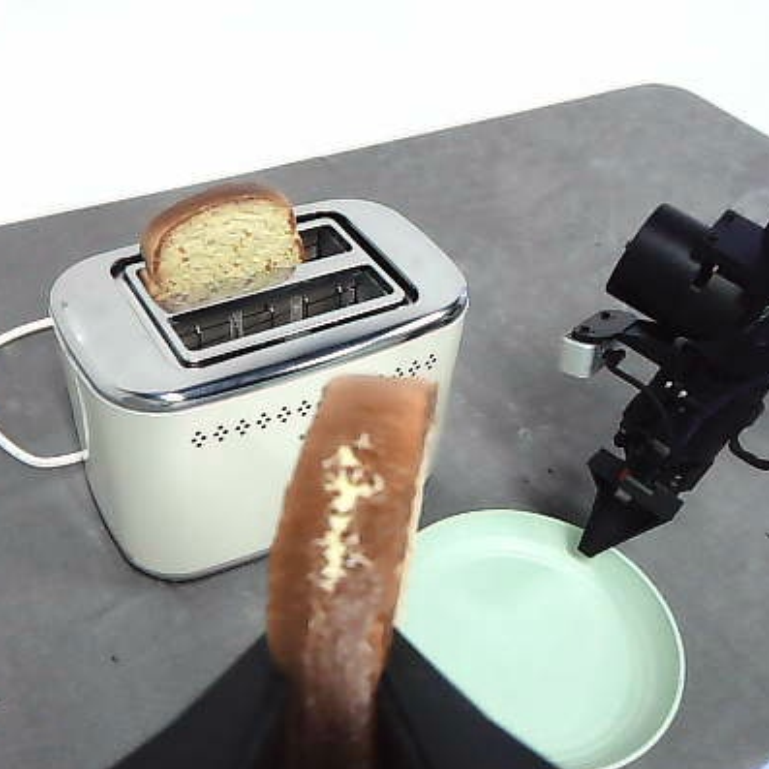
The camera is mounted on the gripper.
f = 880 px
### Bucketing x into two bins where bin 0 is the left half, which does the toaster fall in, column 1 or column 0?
column 0

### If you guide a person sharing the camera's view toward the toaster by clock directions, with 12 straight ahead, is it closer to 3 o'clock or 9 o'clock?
9 o'clock

